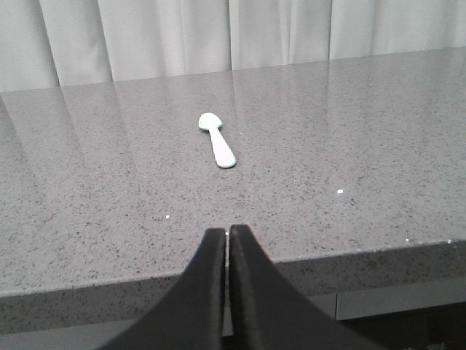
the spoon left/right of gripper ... left
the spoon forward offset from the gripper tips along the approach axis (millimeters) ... 390
